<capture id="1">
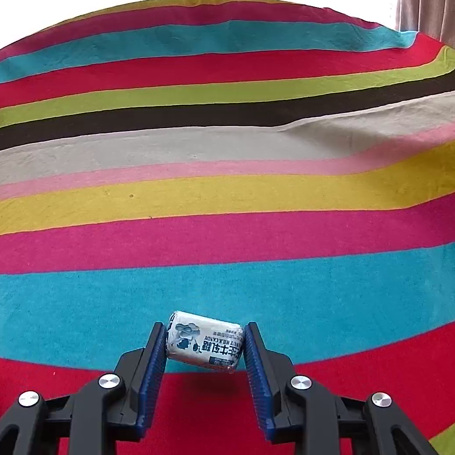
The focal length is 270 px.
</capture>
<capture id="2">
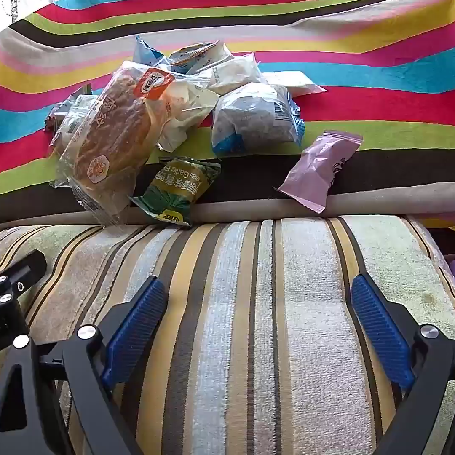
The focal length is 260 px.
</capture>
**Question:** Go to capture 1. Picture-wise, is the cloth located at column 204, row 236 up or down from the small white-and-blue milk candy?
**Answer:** Up.

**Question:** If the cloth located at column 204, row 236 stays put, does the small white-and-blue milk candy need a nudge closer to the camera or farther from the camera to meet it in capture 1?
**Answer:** Farther.

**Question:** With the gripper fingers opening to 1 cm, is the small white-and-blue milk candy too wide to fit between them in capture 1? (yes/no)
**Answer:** Yes.

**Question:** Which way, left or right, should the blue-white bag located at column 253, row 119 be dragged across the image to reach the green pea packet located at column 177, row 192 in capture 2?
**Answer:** Left.

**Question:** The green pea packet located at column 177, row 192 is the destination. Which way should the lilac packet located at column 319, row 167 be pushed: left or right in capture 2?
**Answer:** Left.

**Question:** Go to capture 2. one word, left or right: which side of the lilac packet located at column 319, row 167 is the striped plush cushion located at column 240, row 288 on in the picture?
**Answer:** Left.

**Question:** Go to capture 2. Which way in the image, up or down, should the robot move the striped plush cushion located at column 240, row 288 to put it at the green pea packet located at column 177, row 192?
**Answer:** Up.

